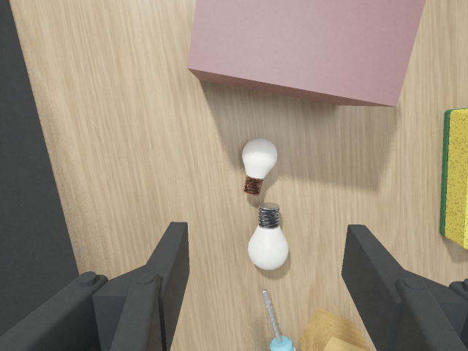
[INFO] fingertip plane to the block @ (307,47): 73 mm
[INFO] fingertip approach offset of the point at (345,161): 153 mm
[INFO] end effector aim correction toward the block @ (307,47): 24 mm right / 73 mm up
